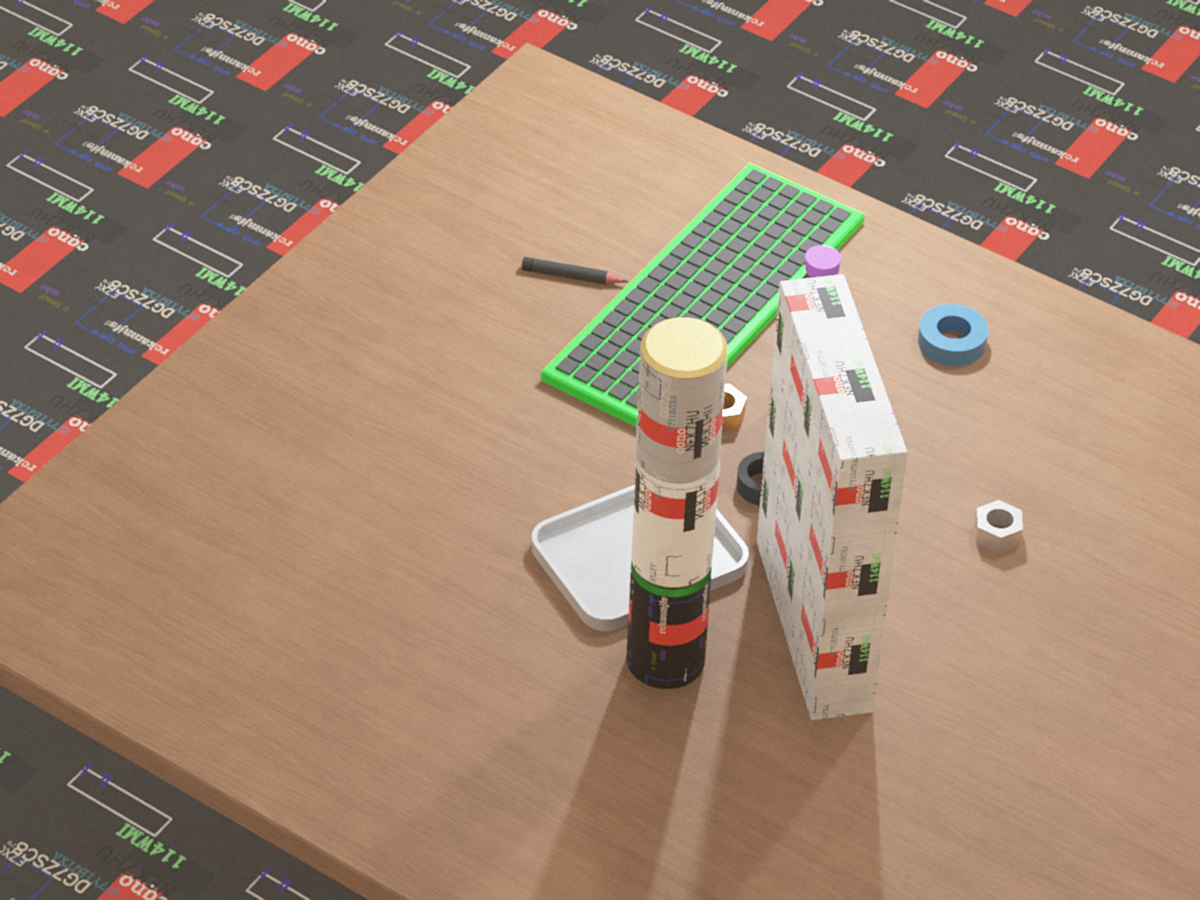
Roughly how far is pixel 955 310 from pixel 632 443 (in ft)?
1.12

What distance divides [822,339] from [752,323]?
1.452 ft

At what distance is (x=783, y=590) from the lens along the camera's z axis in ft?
9.02

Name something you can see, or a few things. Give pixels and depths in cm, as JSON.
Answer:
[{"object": "keyboard", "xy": [705, 283], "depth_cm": 304.6}, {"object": "box", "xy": [829, 495], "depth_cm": 253.2}]

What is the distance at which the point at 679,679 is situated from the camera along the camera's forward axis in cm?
270.7

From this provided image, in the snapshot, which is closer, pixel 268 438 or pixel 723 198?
pixel 268 438

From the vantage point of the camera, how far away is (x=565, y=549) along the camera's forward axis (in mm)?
2822

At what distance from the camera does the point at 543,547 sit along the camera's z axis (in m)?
2.82

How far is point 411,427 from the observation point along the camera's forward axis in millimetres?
2926

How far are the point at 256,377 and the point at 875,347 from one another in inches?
22.36

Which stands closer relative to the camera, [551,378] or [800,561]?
[800,561]

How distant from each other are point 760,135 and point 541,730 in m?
1.84

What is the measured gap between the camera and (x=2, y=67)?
4441 millimetres

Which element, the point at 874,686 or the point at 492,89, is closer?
the point at 874,686

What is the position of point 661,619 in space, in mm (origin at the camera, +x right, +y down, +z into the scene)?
(50, 137, 2652)

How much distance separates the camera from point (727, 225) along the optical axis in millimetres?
3104

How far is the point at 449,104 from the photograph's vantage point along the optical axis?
441.1cm

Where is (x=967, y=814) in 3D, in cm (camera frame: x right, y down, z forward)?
(29.6, 29.3, 263.4)
